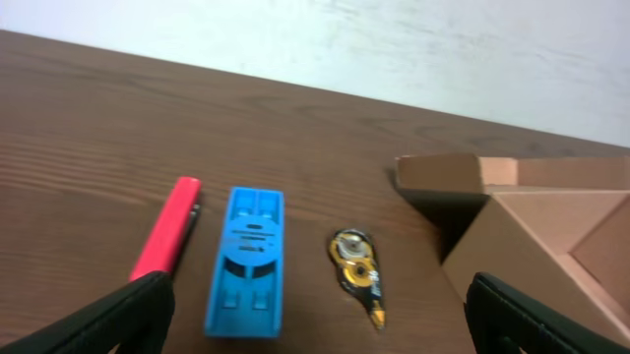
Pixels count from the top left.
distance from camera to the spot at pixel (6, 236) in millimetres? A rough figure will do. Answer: The spot at pixel (6, 236) lies at roughly 248 millimetres from the camera.
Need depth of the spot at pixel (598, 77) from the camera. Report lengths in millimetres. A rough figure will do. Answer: The spot at pixel (598, 77) sits 619 millimetres from the camera.
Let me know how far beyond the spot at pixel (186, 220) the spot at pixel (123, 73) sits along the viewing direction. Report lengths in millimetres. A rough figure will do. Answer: Along the optical axis, the spot at pixel (123, 73) is offset behind the spot at pixel (186, 220) by 232 millimetres.
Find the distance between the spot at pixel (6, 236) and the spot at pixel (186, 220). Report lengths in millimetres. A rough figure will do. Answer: The spot at pixel (6, 236) and the spot at pixel (186, 220) sit about 138 millimetres from each other.
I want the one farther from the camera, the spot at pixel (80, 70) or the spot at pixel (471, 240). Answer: Depth comparison of the spot at pixel (80, 70) and the spot at pixel (471, 240): the farther is the spot at pixel (80, 70).
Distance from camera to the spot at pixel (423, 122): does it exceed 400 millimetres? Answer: Yes
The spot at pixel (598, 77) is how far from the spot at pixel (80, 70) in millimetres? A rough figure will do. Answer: The distance of the spot at pixel (80, 70) from the spot at pixel (598, 77) is about 915 millimetres.
